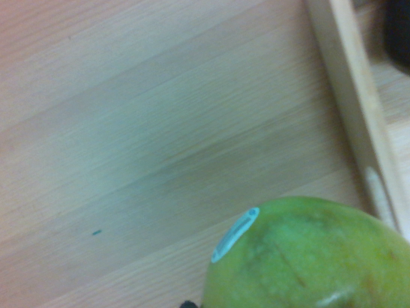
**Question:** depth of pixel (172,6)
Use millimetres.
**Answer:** Looks like 221 millimetres.

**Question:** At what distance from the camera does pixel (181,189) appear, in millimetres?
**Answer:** It's about 233 millimetres away.

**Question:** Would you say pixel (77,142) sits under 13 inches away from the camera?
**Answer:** Yes.

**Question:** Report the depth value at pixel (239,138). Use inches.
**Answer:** Its depth is about 9.2 inches.

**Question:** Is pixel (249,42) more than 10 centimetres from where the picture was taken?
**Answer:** Yes.

